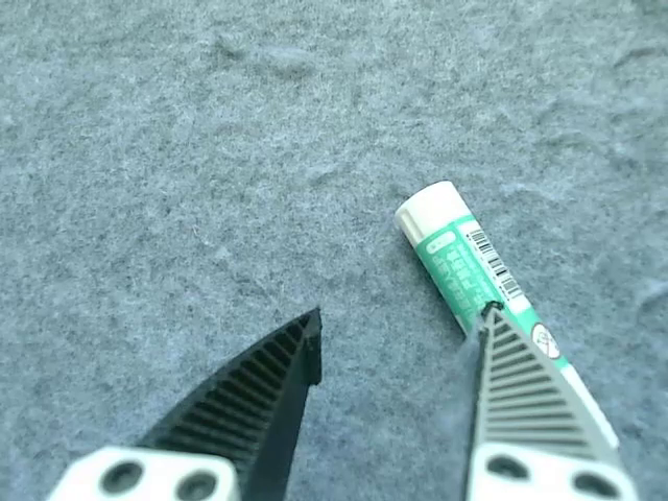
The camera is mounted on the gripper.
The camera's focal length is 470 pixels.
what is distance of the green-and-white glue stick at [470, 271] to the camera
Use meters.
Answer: 0.134 meters
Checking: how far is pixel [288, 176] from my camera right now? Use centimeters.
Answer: 16.5 centimeters
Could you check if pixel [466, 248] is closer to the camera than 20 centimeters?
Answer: yes
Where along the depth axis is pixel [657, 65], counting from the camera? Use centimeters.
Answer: 14.7 centimeters
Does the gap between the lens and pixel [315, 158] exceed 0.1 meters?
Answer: yes
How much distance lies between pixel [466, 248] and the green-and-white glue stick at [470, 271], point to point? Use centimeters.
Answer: 0.7 centimeters
